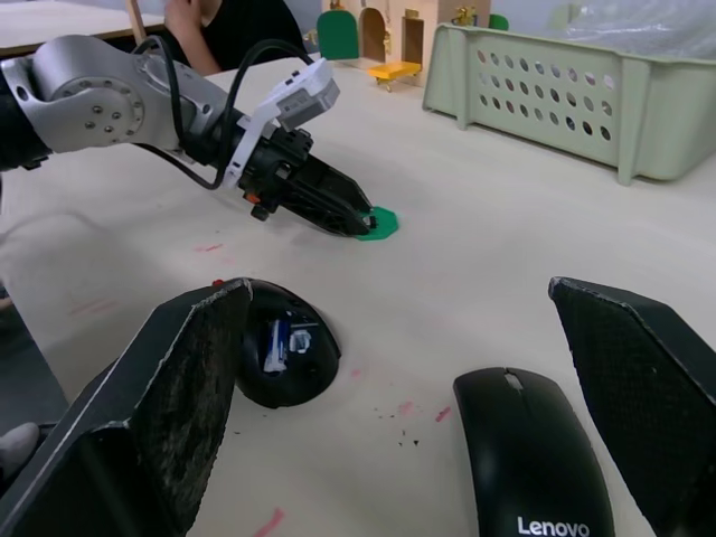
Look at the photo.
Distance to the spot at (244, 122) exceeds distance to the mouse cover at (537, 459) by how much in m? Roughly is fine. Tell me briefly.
It's 0.14 m deeper.
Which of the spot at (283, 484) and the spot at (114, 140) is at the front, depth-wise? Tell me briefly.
The spot at (283, 484) is nearer the lens.
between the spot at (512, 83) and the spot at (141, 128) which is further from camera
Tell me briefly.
Looks like the spot at (512, 83).
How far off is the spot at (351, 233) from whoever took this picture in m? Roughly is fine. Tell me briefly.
Its depth is about 0.35 m.
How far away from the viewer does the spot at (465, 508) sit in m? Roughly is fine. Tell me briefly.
Roughly 0.19 m from the viewpoint.
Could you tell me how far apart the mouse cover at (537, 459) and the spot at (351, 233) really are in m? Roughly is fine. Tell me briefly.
~0.22 m
